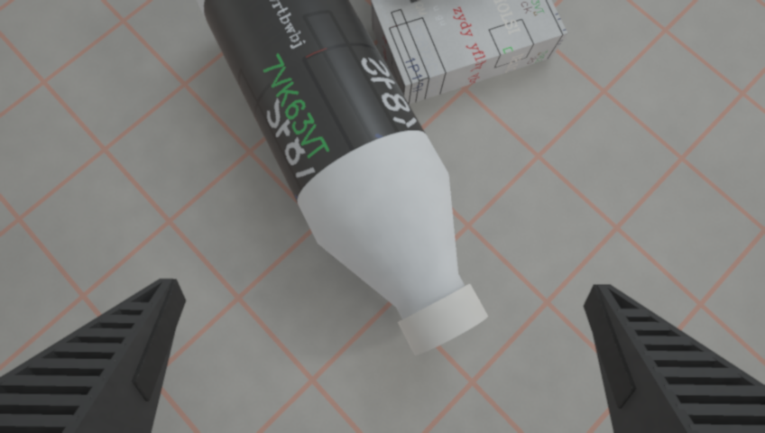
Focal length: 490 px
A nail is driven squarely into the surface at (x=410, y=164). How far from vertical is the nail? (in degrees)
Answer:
27°
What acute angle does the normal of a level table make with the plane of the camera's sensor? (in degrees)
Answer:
77°
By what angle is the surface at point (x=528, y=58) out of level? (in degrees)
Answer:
90°
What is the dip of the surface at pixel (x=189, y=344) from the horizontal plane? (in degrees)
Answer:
0°
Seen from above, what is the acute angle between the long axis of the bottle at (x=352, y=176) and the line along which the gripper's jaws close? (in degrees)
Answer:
62°
